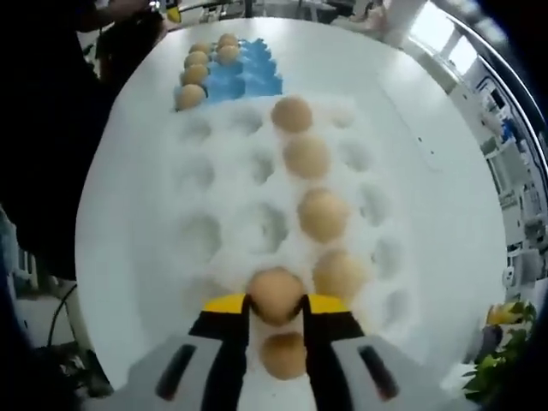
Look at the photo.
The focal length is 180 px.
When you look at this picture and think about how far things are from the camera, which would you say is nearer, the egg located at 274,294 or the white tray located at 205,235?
the egg
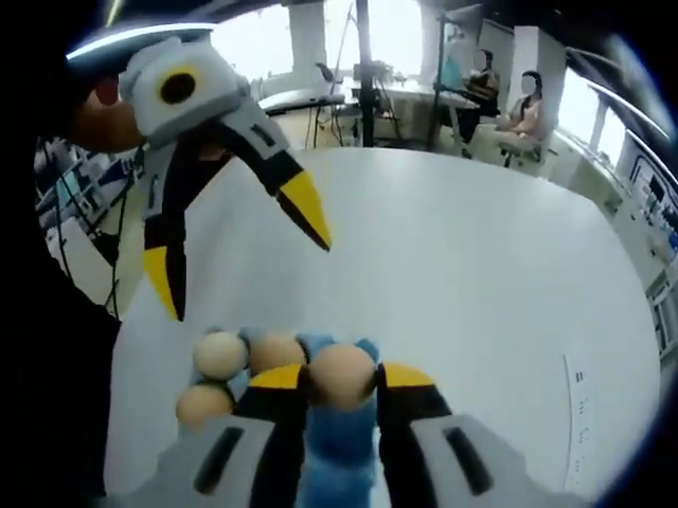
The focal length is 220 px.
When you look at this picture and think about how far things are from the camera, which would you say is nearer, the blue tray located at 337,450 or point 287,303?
the blue tray located at 337,450
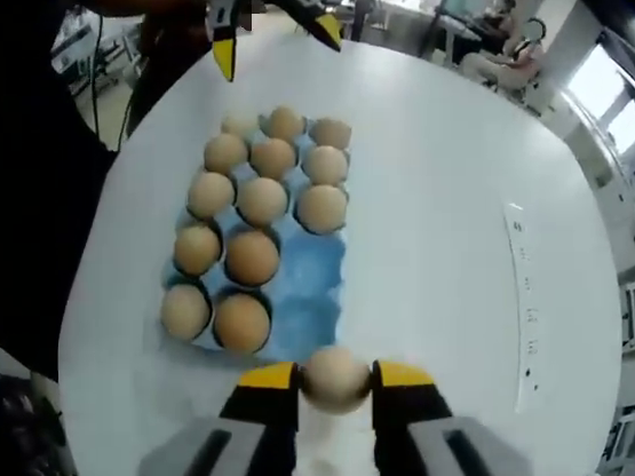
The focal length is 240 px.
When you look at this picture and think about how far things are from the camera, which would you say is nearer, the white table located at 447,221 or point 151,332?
point 151,332
